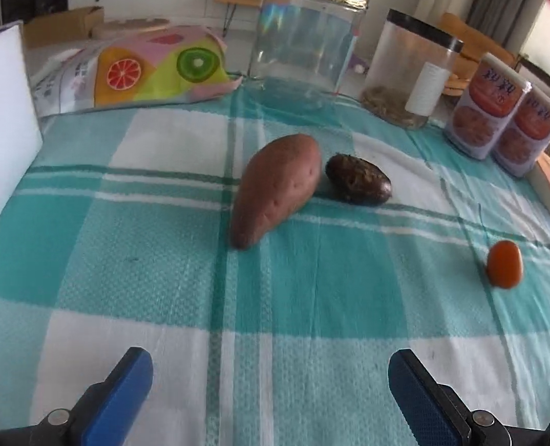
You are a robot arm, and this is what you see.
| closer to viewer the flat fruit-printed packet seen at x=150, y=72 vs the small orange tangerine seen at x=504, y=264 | the small orange tangerine |
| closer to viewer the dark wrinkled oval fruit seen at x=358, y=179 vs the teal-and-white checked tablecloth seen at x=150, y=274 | the teal-and-white checked tablecloth |
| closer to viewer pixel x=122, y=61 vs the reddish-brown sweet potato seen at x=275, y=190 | the reddish-brown sweet potato seen at x=275, y=190 |
